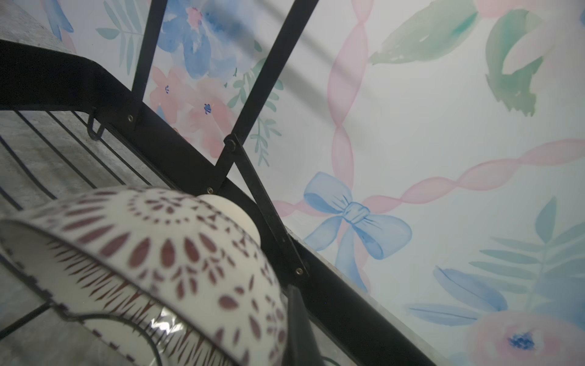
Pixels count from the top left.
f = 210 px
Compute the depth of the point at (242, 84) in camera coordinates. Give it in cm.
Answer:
26.0 cm, roughly.
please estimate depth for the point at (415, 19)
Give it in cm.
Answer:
The camera is 19.5 cm from the point at (415, 19).
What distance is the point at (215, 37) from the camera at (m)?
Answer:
It's about 0.252 m away.
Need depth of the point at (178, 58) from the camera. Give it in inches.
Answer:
It's 10.8 in away.
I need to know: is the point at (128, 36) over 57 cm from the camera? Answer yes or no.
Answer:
No.
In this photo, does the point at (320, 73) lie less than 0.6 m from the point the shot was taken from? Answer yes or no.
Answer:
Yes.
